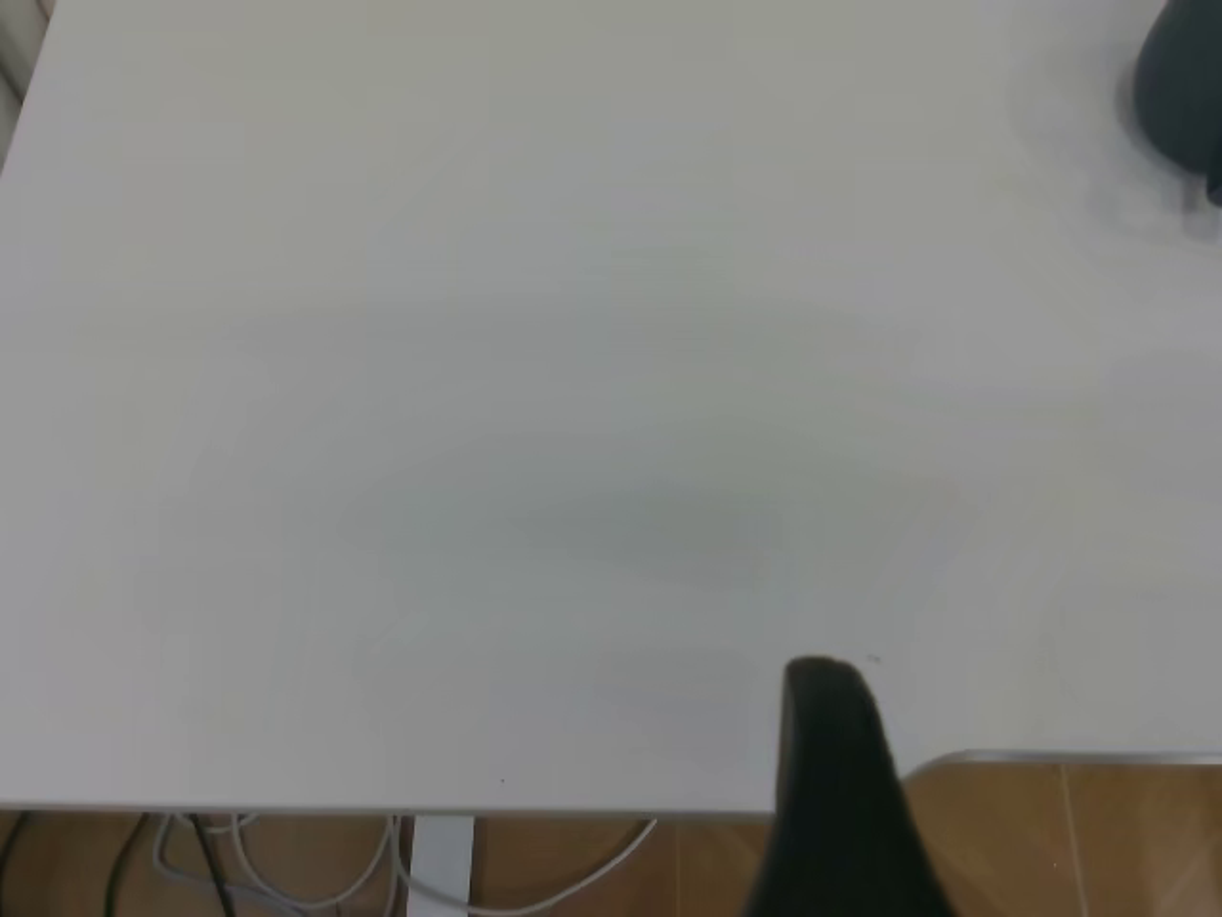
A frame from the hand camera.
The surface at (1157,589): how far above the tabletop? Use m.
About 0.000 meters.
